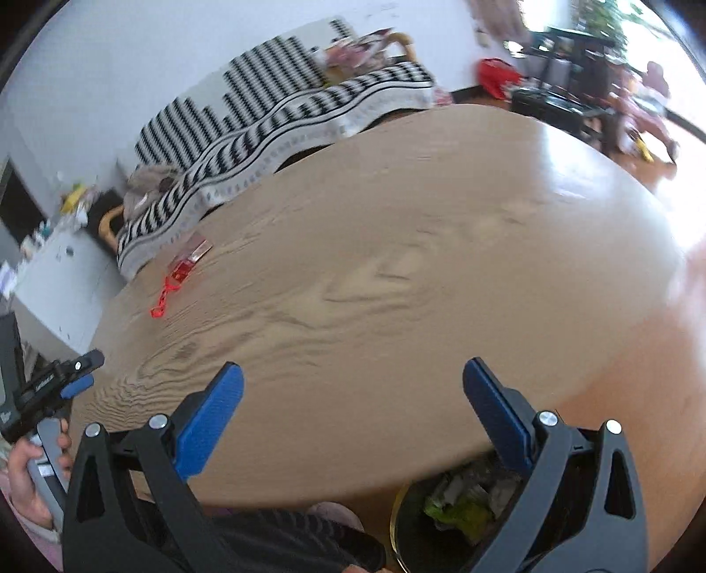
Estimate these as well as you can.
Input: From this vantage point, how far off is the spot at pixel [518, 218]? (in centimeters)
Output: Approximately 20.4 cm
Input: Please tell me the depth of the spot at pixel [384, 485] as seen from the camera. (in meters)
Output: Approximately 0.125 m
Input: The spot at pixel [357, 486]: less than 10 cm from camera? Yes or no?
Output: No
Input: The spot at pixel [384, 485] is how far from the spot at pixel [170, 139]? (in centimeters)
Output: Approximately 176.9 cm
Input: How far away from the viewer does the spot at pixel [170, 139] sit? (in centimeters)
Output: Approximately 112.2 cm
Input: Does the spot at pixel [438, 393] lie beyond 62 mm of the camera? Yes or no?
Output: Yes
